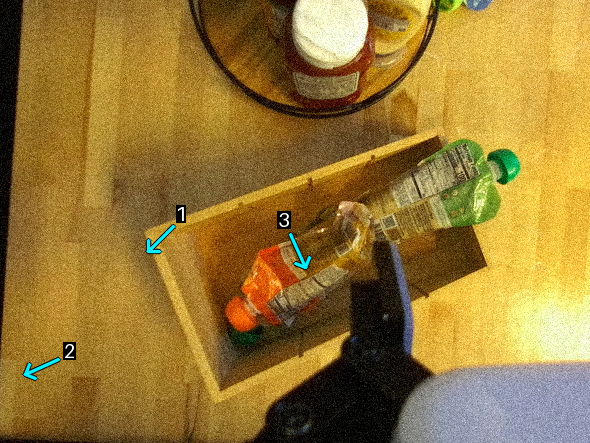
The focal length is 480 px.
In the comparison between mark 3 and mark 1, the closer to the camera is mark 3.
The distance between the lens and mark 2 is 516 mm.
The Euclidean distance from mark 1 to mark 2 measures 177 mm.
